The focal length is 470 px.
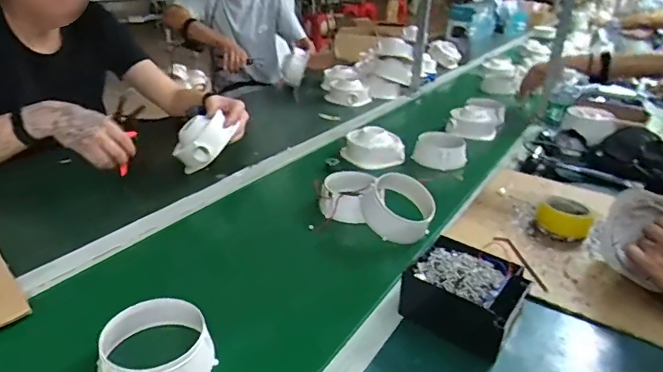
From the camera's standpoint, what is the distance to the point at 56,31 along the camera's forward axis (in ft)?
3.685

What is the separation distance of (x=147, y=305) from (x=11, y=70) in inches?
36.01

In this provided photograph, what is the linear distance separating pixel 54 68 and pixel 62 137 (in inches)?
17.94

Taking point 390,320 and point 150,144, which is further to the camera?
point 150,144

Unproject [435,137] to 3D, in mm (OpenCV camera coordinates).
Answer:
(249, -115, 1114)

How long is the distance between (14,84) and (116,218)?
46.3cm

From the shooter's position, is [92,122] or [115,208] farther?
[115,208]

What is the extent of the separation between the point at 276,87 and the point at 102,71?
0.849 meters

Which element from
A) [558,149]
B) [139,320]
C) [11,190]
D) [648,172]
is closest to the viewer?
[139,320]

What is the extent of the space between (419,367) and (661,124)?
53.46 inches

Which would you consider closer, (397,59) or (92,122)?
(92,122)

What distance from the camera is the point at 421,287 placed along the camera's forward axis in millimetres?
602

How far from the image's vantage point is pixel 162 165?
1.216 meters

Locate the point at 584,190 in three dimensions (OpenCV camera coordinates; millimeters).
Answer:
(546, 9, 1003)

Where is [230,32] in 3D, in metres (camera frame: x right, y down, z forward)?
(-0.416, -0.631, 1.917)

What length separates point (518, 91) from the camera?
1.779 meters

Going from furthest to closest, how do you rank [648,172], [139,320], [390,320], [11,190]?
[648,172] → [11,190] → [390,320] → [139,320]

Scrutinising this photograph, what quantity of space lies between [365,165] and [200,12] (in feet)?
3.751

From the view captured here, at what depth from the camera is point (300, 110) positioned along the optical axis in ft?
5.378

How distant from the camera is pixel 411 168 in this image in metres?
1.128

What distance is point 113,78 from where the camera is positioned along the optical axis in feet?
4.146

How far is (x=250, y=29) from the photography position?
1.933 meters

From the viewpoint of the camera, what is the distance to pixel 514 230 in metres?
0.836
